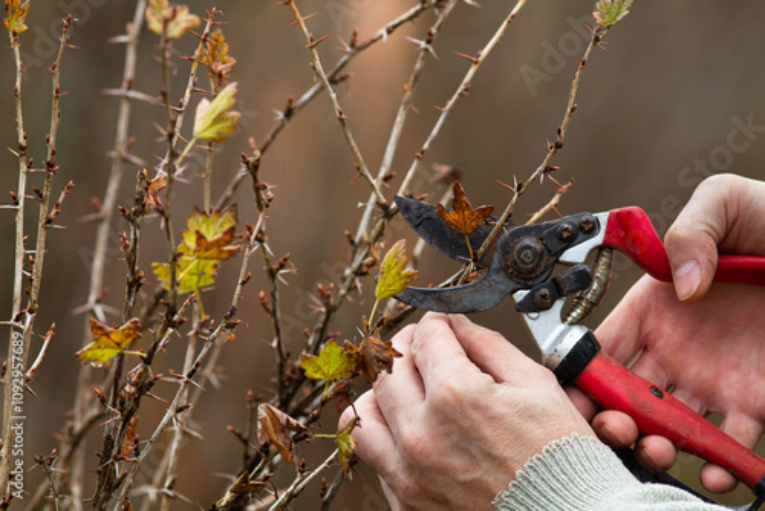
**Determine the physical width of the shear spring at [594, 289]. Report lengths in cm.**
0.8 centimetres.

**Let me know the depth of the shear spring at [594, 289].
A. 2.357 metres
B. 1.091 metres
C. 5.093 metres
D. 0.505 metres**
D.

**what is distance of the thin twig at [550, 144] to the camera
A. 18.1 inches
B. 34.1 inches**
A.

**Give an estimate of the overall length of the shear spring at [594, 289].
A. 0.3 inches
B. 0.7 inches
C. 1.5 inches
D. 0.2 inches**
C.

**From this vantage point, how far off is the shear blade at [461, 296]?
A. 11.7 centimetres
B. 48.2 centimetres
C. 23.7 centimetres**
B.

